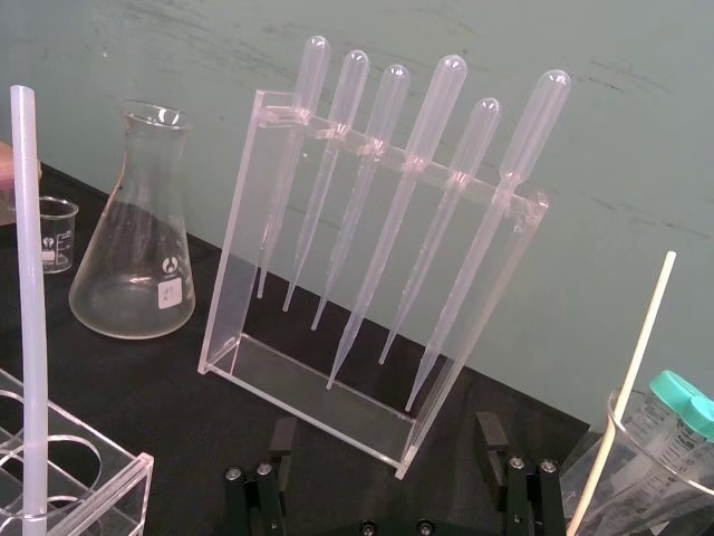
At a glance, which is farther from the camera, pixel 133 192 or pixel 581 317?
pixel 581 317

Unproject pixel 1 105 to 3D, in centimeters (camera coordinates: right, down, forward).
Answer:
(-71.5, -33.7, 86.7)

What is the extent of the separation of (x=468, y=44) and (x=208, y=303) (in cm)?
45.1

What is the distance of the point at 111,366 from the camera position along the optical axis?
11.23 inches

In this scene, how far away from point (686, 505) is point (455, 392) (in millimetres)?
182

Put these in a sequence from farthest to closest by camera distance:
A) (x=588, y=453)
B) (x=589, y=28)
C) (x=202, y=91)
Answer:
1. (x=202, y=91)
2. (x=589, y=28)
3. (x=588, y=453)

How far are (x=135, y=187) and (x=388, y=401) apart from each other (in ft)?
0.763

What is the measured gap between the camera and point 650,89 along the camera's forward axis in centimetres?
50.2

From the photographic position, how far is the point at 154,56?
71.4cm

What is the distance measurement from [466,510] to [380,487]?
2.25 inches

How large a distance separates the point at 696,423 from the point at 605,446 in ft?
0.165

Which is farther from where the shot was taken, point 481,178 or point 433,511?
point 481,178

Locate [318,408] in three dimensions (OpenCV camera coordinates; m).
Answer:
(-0.030, 0.094, 0.309)

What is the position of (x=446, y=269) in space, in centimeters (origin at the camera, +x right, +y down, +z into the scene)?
(12.4, -0.8, 64.0)

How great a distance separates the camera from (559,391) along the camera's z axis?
64.7 cm

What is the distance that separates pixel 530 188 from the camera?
0.583m

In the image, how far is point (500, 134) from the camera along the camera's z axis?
577 millimetres

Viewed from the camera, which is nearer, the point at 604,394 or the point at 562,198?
the point at 562,198

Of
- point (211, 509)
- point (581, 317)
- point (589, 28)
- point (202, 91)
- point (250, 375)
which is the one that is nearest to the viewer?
point (211, 509)

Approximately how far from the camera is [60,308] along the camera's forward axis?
0.317m

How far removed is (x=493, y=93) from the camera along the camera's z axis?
563 millimetres

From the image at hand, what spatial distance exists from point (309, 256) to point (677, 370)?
544mm

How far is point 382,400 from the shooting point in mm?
337
